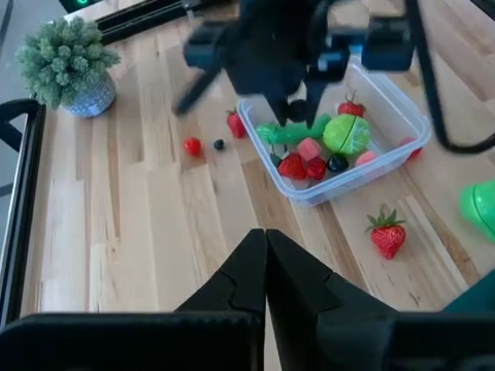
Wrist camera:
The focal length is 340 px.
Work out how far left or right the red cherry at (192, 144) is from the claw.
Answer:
left 7.8 cm
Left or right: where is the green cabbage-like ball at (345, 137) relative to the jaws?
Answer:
right
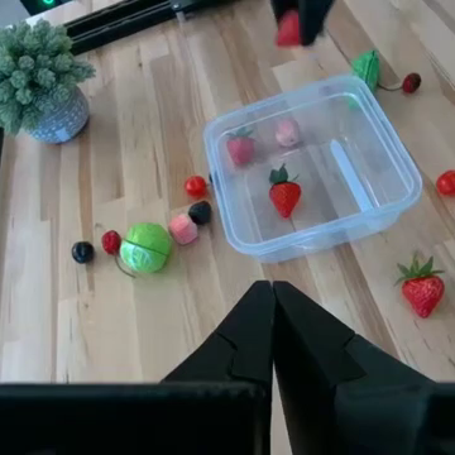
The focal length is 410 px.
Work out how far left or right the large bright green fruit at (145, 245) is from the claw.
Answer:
left 10.5 cm
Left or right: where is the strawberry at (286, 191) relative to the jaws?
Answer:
right
